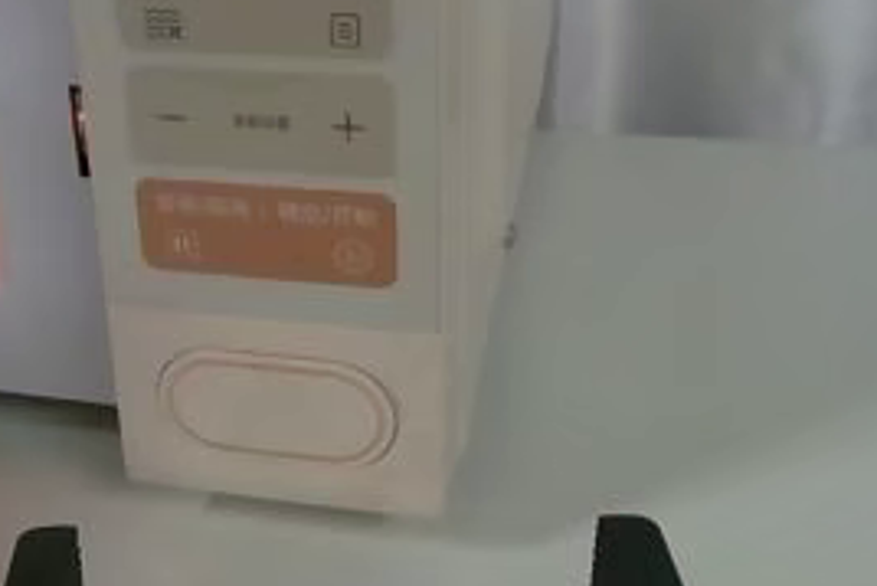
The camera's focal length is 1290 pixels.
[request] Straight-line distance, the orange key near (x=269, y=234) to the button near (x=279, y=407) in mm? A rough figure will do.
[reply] Looks like 47 mm.
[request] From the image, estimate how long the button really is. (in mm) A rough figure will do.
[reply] Probably 58 mm.
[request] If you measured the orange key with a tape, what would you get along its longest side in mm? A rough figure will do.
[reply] That's around 58 mm.
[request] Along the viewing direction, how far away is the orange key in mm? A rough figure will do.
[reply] Close to 285 mm.
